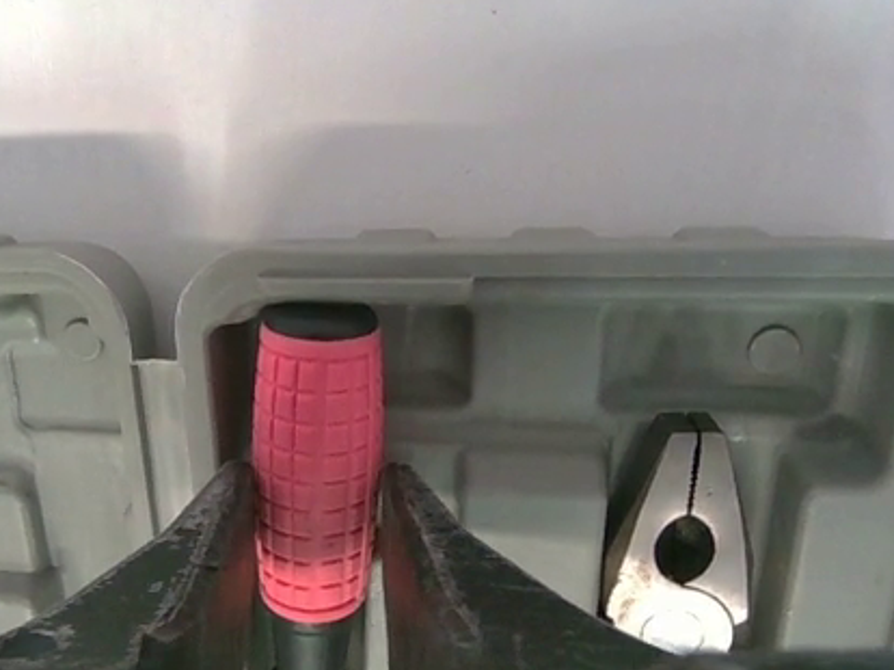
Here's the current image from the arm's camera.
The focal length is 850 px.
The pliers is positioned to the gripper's right.
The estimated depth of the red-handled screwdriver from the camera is 13.1 centimetres.
